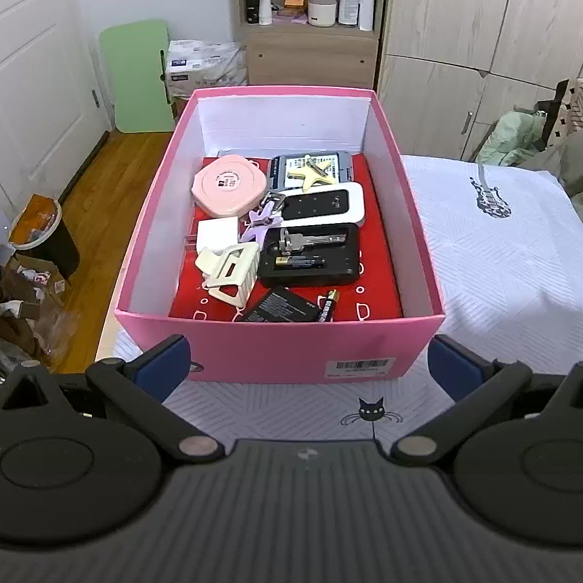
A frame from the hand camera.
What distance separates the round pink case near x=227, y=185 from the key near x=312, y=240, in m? Around 0.113 m.
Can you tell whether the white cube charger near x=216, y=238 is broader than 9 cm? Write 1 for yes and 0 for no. 0
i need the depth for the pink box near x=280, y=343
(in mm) Somewhere near 227 mm.
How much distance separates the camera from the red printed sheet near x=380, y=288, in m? 0.320 m or so.
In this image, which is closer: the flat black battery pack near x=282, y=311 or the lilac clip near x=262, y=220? The flat black battery pack is nearer.
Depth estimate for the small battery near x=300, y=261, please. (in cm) Its depth is about 32.8 cm.
